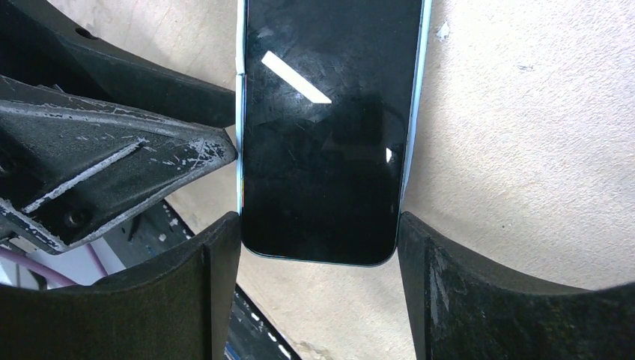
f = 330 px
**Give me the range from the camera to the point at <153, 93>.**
15.4 cm

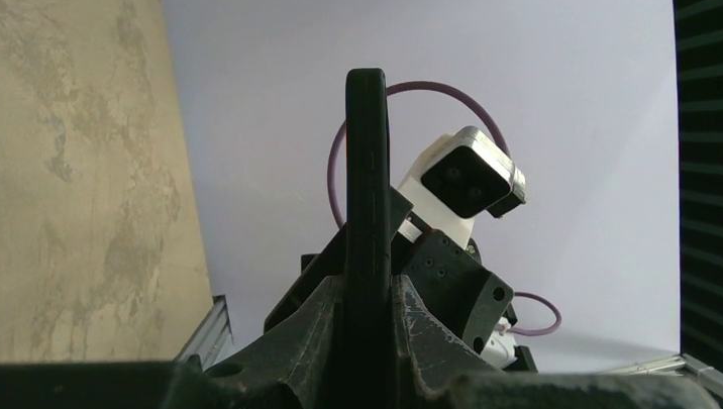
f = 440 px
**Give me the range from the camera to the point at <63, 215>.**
37.4 cm

